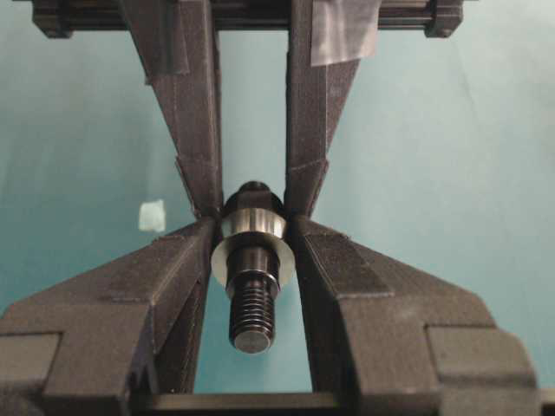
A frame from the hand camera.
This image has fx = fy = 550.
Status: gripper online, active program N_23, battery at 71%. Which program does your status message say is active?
The active program is N_23.
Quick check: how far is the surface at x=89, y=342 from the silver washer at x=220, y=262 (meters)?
0.089 m
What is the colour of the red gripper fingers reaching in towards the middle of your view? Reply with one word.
Black.
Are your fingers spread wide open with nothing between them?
No, there is a metal part held between them.
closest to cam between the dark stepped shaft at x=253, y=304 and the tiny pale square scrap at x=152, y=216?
the dark stepped shaft
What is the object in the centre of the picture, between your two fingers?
It is a dark metal shaft with a threaded end and a shiny silver collar.
